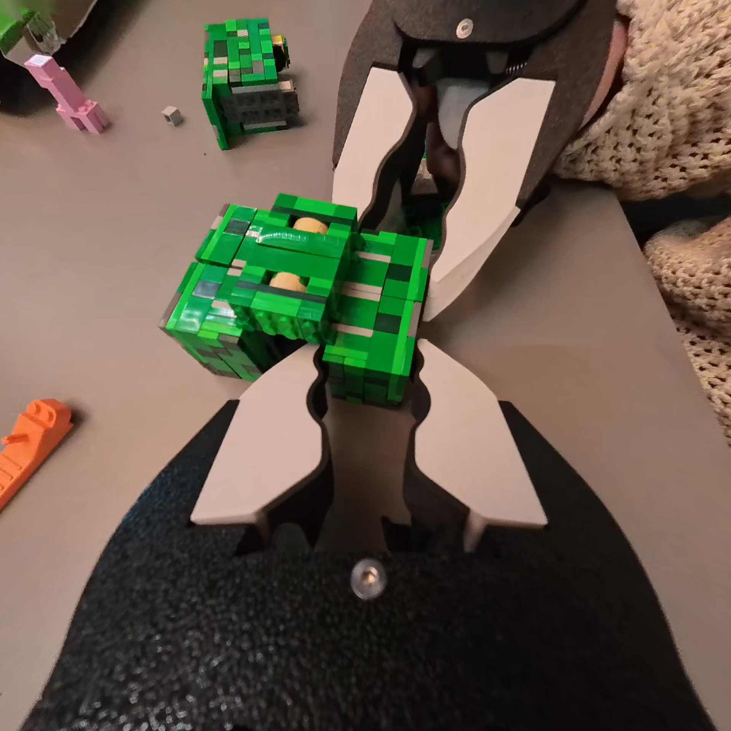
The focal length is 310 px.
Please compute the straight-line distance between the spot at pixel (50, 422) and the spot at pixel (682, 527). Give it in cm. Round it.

Around 28 centimeters, point to point.

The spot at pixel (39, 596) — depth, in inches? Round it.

The depth is 5 inches.

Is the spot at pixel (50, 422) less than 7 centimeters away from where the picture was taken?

no

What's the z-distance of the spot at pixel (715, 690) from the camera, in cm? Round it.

Approximately 11 centimeters.

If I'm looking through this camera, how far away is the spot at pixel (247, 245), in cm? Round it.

13 centimeters.

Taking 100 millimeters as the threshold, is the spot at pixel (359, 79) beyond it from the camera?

yes

